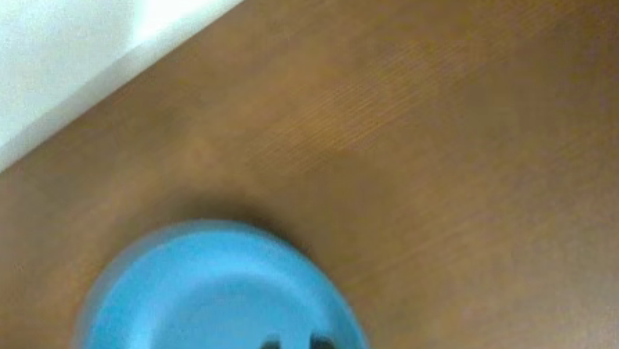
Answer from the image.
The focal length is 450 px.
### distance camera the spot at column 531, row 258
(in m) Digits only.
0.284

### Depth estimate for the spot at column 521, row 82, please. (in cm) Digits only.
30.1

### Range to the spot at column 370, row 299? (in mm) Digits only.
304

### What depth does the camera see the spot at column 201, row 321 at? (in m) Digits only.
0.326

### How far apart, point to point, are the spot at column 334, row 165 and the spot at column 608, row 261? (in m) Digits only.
0.178

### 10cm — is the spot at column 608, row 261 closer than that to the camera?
Nope

